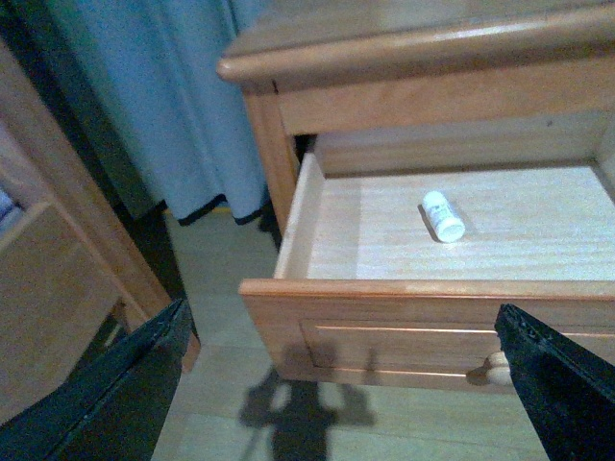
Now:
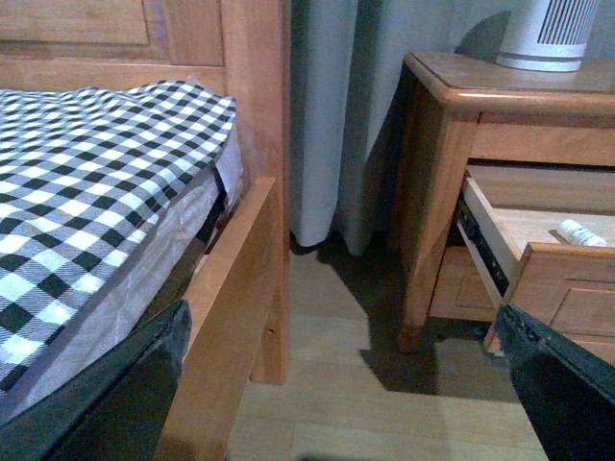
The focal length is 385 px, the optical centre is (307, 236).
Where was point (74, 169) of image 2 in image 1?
out of view
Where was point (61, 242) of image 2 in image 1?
out of view
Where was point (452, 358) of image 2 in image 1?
hidden
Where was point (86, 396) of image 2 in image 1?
on the gripper
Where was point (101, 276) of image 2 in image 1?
out of view
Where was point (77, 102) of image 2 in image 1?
out of view
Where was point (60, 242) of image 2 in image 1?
out of view
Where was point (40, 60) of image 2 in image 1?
out of view
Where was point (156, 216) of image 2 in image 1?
out of view
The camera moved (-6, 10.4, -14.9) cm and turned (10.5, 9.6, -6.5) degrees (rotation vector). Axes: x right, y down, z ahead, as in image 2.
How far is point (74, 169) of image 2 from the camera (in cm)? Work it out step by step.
In image 1: out of view, so can't triangulate
Depth by eye ≈ 24.0 cm
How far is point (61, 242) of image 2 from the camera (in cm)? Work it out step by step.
In image 1: out of view, so can't triangulate
Depth by eye ≈ 18.5 cm
